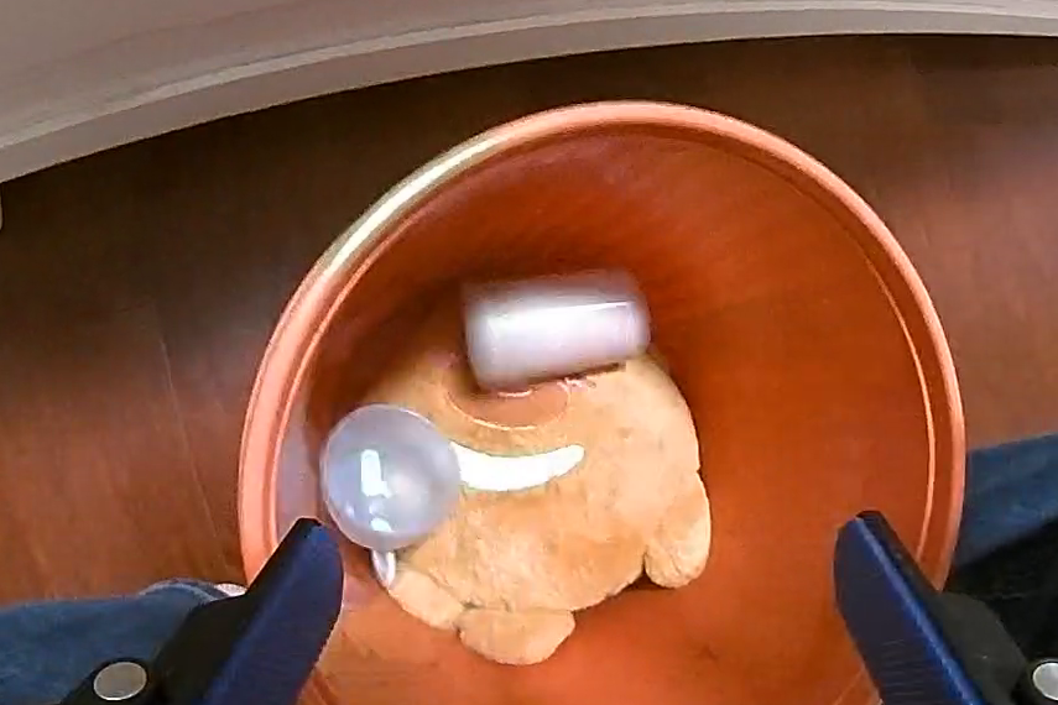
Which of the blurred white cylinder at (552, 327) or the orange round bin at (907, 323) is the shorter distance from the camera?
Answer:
orange round bin
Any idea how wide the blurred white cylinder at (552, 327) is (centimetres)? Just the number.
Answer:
4.8
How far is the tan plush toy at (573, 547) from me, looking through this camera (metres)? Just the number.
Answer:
0.354
